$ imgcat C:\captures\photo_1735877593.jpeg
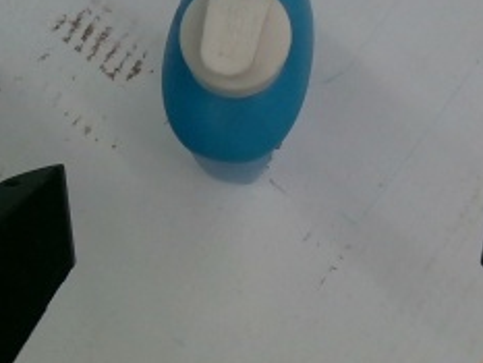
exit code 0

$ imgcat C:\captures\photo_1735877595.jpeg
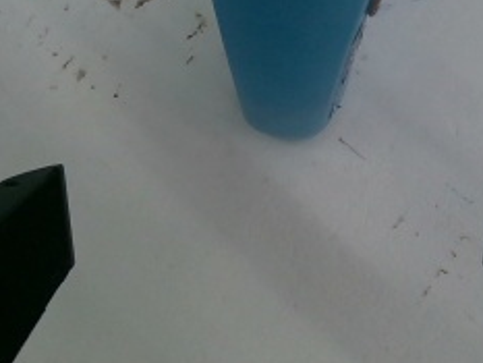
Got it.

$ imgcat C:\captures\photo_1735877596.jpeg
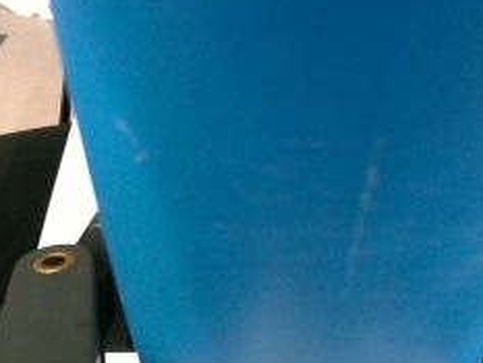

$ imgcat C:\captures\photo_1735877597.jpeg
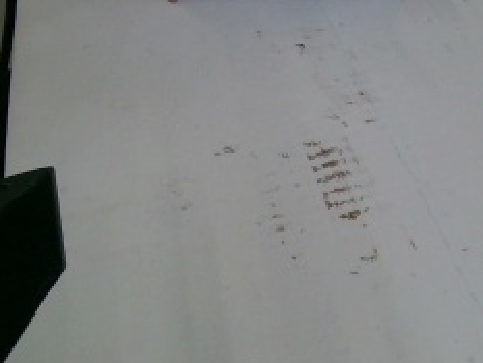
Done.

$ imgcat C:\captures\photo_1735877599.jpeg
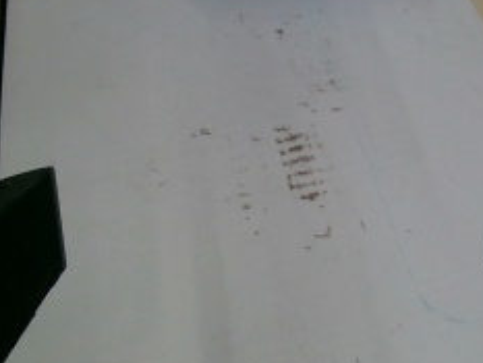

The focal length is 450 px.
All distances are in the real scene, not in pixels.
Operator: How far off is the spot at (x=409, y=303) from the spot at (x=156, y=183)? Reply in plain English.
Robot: approx 21.4 centimeters
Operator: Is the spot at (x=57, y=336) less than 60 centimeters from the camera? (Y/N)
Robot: Y
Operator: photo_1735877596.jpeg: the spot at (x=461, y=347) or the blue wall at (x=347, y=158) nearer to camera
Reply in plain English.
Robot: The blue wall at (x=347, y=158) is nearer the lens.
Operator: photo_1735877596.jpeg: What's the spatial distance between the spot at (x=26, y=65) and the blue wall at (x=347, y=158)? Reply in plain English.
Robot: 161.7 centimeters
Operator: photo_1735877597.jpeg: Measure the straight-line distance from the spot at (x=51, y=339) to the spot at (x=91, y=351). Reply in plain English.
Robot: Close to 2.6 centimeters.
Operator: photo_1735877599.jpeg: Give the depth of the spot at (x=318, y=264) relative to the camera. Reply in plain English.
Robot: 34.7 centimeters, roughly.
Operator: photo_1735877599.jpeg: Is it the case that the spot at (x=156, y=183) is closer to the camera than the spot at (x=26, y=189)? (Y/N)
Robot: N
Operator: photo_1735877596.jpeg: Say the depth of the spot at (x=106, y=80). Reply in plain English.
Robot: It's roughly 4.2 centimeters from the lens.
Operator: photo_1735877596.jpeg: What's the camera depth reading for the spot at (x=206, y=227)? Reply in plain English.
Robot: Approximately 5.0 centimeters.
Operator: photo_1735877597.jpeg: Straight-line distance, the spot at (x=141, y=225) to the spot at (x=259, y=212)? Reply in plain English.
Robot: About 8.3 centimeters apart.
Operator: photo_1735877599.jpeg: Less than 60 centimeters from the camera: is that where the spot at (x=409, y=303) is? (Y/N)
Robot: Y
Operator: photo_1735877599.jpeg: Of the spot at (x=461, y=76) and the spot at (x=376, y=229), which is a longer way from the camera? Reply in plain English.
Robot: The more distant is the spot at (x=461, y=76).
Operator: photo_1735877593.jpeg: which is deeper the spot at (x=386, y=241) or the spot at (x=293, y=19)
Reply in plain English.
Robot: The spot at (x=386, y=241) is further.
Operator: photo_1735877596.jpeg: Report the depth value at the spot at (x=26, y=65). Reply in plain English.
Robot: Close to 144.2 centimeters.
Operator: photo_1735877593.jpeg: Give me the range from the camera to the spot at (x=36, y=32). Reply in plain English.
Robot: I'd estimate 32.1 centimeters.
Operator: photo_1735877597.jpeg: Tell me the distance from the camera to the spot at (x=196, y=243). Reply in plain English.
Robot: Roughly 30.7 centimeters.
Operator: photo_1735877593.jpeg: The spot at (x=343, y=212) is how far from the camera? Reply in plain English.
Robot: I'd say 31.5 centimeters.
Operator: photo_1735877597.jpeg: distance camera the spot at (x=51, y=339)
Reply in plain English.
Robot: Maybe 26.6 centimeters.
